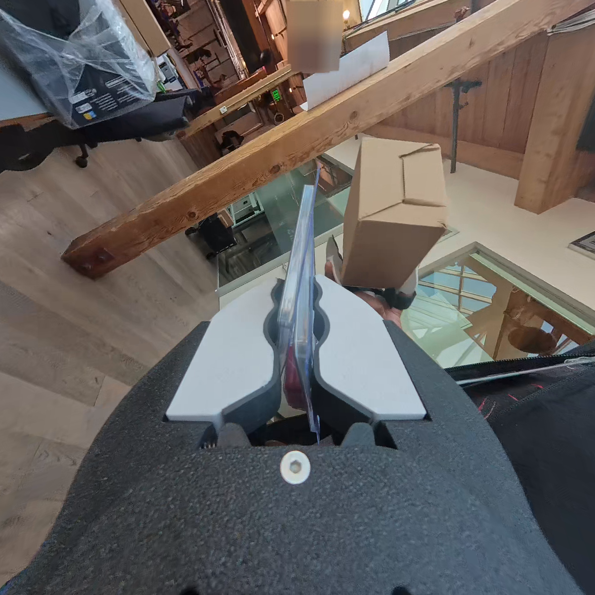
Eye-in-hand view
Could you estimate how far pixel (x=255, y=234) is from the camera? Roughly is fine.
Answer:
About 442 centimeters.
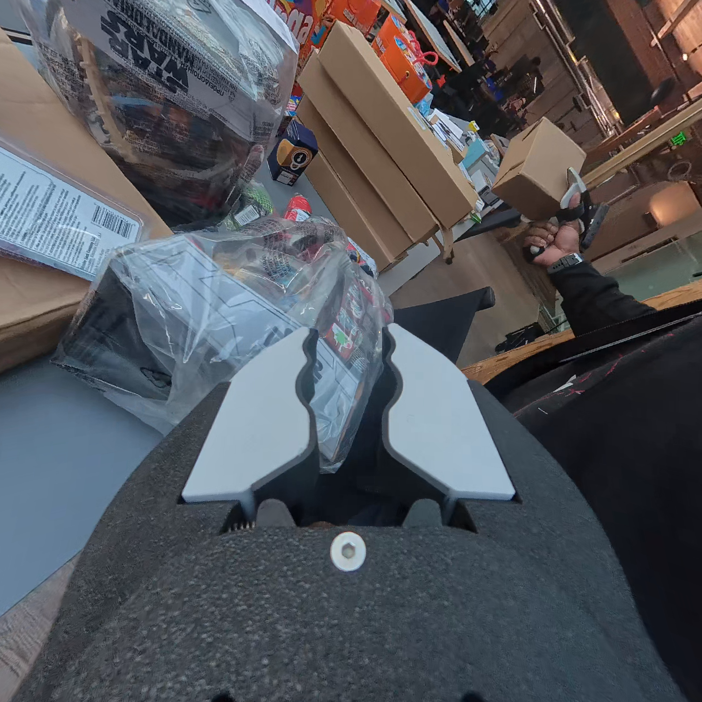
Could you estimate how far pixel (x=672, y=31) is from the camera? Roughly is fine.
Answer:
About 395 centimeters.
